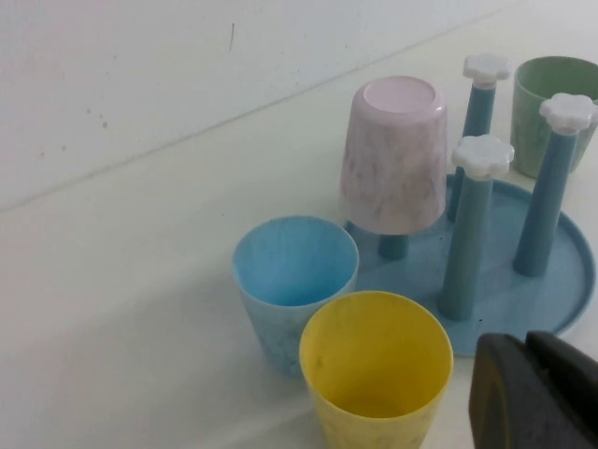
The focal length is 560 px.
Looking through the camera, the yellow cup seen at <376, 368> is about 35 cm away.
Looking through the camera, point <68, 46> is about 49 cm away.
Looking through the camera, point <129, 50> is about 52 cm away.
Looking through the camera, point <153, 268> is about 47 cm away.
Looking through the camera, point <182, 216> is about 52 cm away.
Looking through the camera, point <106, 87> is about 53 cm away.
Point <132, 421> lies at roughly 37 cm from the camera.
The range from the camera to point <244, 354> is 40 cm.
